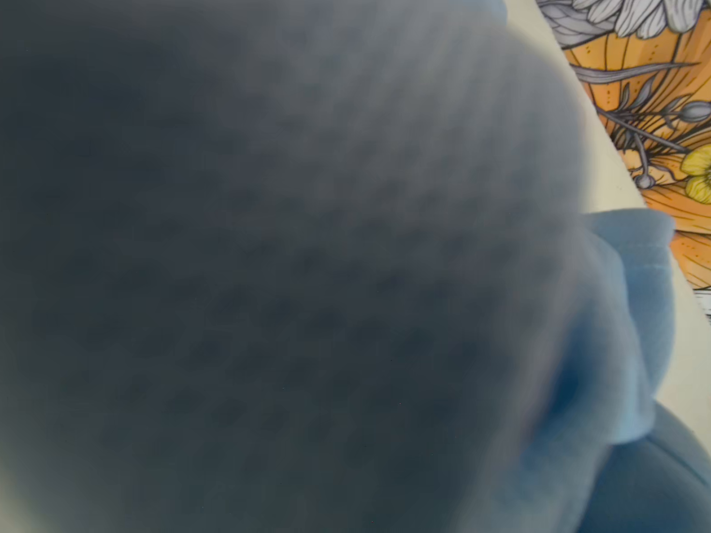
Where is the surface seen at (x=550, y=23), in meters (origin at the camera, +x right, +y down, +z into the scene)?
(0.134, -0.156, 0.198)

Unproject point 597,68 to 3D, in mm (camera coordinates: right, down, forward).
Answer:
(171, -131, 203)

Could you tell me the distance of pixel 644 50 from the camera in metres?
0.181

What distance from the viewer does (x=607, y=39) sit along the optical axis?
0.615 feet

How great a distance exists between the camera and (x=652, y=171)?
0.234 meters

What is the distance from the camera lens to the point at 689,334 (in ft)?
0.857

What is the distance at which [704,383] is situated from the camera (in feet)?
0.899

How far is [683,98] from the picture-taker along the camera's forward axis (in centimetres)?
18.7

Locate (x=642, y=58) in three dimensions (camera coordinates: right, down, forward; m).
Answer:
(0.186, -0.126, 0.184)

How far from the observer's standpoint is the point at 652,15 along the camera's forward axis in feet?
0.548

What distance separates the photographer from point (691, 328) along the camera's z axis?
0.861 feet

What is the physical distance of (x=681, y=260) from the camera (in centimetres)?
27.9
